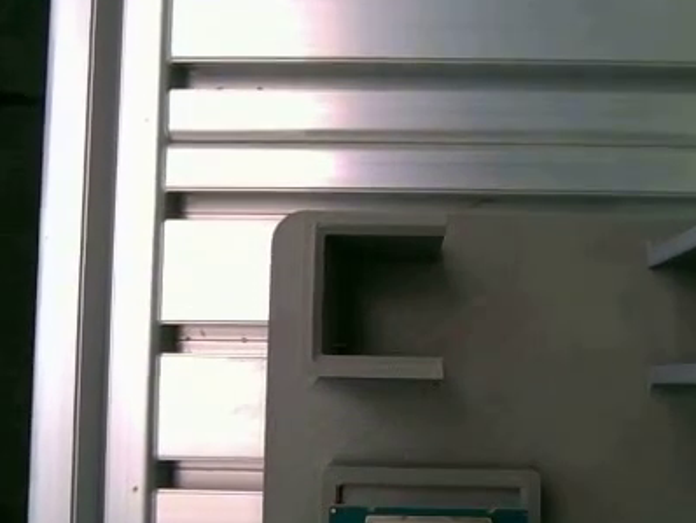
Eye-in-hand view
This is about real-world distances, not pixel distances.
Point x=86, y=418 and point x=111, y=181 are 7.2 cm apart.
The estimated depth of point x=675, y=518 from the camera is 18.3 cm.
The distance from the camera to the grey tray at x=614, y=478 comes out to 18.6 cm.
The real-world distance between the grey tray at x=614, y=478 and point x=118, y=394 is approximately 14.6 cm.
